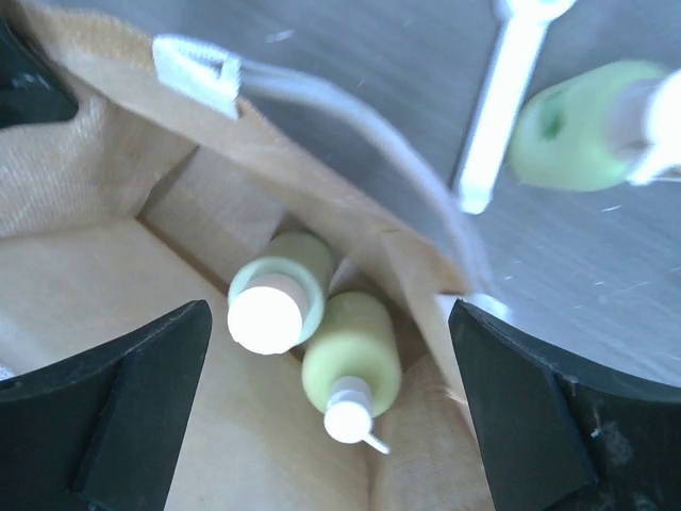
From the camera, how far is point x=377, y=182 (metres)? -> approximately 0.395 metres
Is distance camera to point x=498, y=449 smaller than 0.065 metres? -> no
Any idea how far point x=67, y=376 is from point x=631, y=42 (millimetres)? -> approximately 460 millimetres
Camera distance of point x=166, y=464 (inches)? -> approximately 4.5 inches
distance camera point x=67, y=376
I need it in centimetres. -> approximately 8.2 centimetres
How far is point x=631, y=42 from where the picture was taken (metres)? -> approximately 0.353 metres
